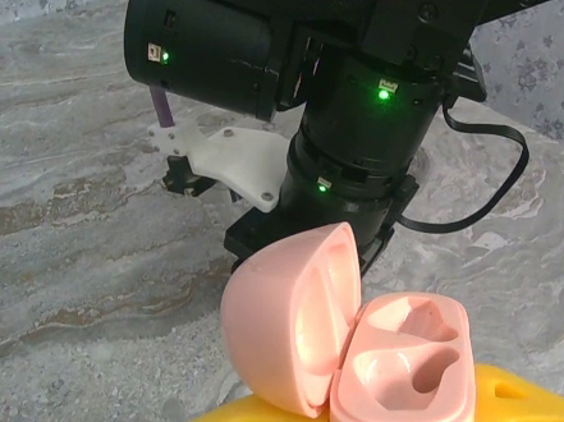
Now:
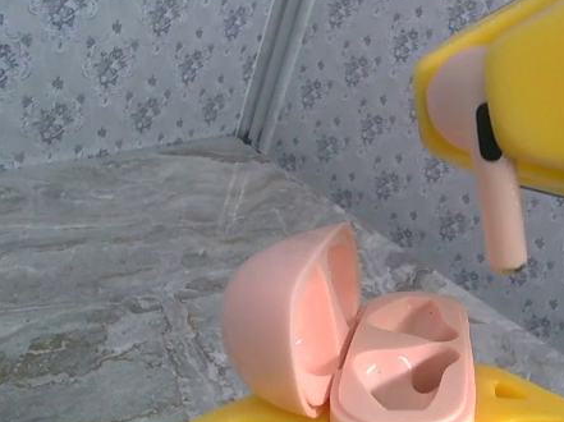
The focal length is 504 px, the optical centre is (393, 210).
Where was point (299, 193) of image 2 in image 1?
hidden
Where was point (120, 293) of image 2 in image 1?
[128, 136]
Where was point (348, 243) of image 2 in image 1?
moved
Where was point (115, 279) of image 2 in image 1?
[119, 124]
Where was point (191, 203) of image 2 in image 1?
hidden
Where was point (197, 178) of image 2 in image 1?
hidden
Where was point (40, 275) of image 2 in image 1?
[43, 128]
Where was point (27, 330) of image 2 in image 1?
[47, 178]
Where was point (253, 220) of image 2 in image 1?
hidden
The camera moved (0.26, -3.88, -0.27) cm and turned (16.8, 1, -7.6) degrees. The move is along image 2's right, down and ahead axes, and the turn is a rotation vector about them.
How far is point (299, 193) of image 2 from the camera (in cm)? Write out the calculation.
Match in image 1: hidden, so can't triangulate
Estimated depth ≈ 69.7 cm
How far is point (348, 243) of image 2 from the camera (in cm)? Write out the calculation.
Match in image 1: it moved, so can't triangulate
Estimated depth ≈ 9.6 cm
